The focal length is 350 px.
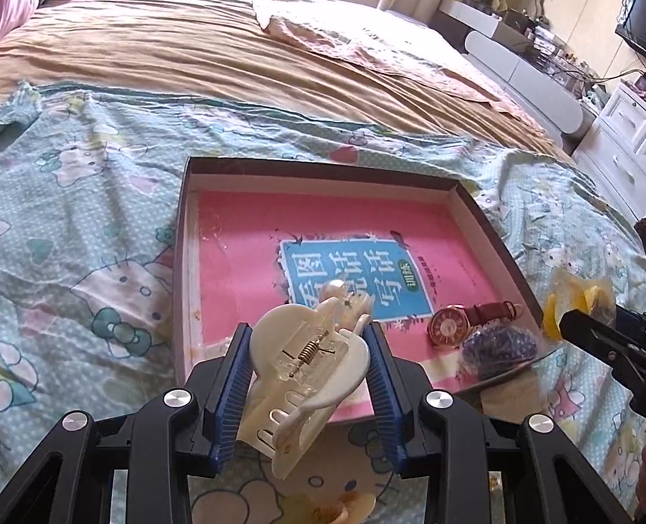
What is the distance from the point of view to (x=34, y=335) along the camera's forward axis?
6.90 inches

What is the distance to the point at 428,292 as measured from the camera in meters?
0.302

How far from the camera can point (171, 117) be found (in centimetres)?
37.8

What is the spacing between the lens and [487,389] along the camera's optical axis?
0.795ft

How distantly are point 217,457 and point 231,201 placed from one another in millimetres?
270

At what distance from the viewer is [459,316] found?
256mm

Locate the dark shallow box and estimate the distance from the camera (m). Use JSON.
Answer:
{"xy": [324, 170], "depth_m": 0.331}

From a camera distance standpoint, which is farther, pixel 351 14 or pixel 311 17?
pixel 351 14

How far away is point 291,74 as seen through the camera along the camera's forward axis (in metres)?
0.540

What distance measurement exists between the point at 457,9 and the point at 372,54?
2.076 metres

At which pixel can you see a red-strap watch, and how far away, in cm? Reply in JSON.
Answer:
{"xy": [454, 323], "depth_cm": 25.7}

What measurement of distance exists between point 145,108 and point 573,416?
606mm

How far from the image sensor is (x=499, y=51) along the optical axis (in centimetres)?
165.6

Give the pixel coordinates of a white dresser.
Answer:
(645,145)

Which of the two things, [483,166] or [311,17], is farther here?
[311,17]

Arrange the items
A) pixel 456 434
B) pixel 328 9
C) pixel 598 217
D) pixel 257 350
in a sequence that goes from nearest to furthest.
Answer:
pixel 456 434 → pixel 257 350 → pixel 598 217 → pixel 328 9

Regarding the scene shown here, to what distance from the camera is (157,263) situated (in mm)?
240

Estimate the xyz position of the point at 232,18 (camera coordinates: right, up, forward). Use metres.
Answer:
(-0.232, 0.646, 0.740)

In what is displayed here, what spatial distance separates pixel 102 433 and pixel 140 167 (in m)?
0.311

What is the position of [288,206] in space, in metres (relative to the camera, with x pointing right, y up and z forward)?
(-0.032, 0.053, 0.326)
